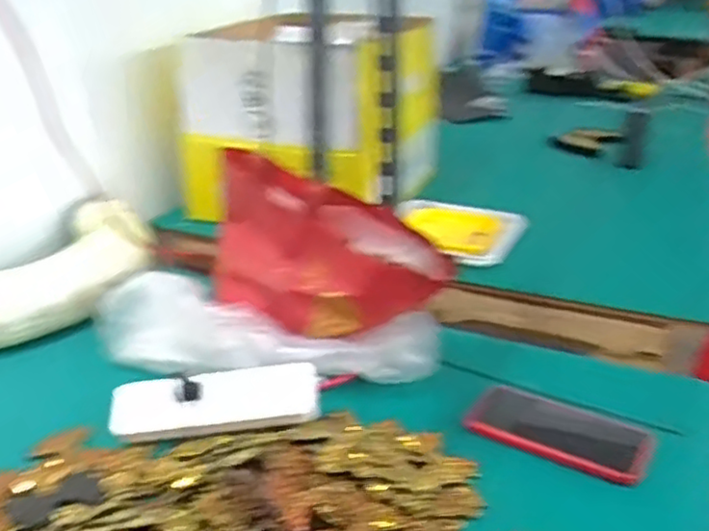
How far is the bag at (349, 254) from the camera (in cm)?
80.1
